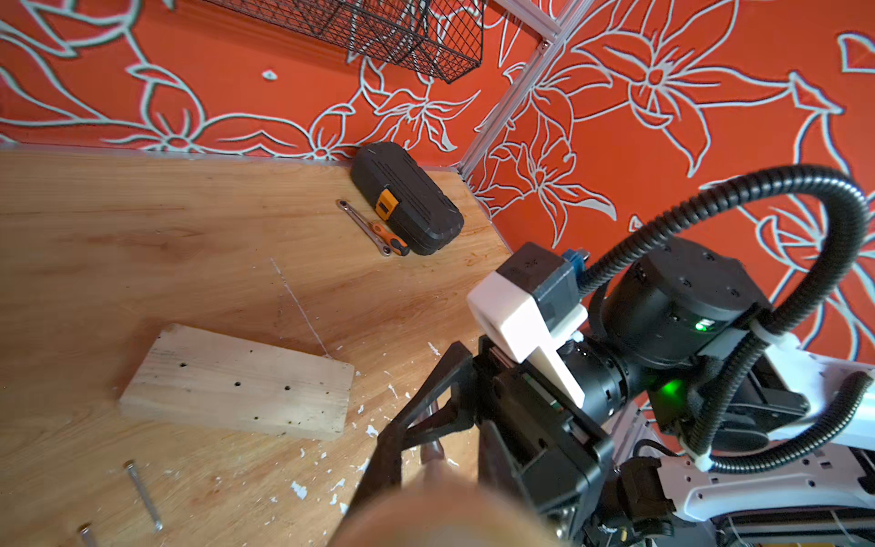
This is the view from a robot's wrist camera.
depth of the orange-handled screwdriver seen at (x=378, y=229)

Estimated at 60.8 cm.

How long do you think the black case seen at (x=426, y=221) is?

Somewhere around 25.4 cm.

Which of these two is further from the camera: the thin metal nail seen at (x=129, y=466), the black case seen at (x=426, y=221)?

Farther: the black case

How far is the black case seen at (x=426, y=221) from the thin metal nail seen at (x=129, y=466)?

Close to 48.8 cm.

